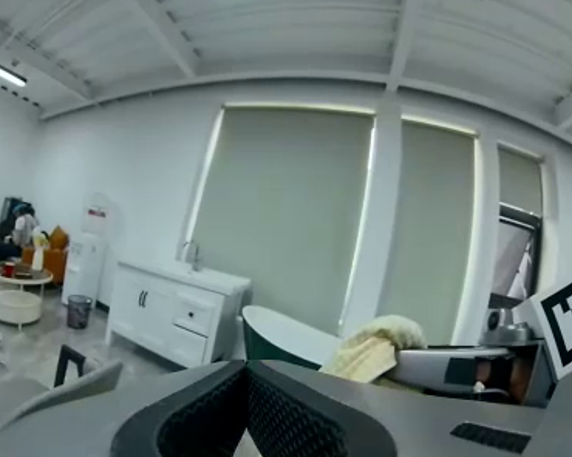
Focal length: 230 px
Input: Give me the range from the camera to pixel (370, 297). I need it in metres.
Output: 1.80 meters
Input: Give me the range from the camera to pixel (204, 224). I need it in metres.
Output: 2.13 meters
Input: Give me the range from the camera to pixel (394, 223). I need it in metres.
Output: 1.91 meters
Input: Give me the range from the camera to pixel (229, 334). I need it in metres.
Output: 1.64 meters
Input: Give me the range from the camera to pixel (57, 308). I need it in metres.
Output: 1.60 meters
